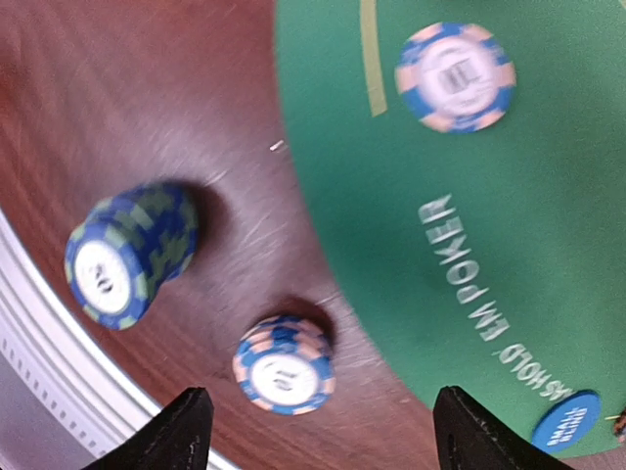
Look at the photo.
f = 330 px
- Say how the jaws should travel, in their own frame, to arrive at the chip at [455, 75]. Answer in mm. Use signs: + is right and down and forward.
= (+45, -96, +48)
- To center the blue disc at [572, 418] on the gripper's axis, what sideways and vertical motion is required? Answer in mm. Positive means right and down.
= (+148, +67)
